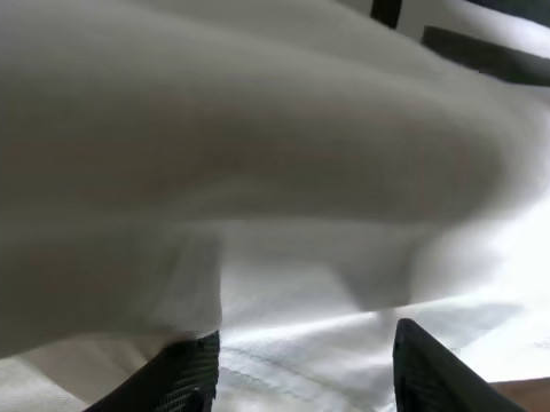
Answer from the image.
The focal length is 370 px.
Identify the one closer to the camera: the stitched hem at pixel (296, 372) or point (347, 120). point (347, 120)
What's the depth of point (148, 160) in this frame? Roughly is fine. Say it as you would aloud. eight centimetres
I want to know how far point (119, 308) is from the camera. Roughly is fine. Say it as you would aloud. nine centimetres
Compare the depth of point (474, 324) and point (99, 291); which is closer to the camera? point (99, 291)
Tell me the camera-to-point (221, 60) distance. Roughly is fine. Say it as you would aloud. eight centimetres
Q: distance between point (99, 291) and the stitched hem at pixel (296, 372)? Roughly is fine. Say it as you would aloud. six centimetres
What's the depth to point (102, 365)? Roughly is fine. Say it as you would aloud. ten centimetres
